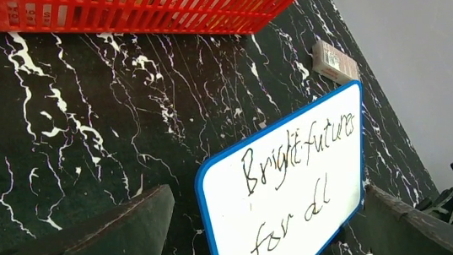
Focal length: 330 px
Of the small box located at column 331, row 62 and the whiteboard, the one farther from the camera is the small box.
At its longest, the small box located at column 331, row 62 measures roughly 11.5 cm.
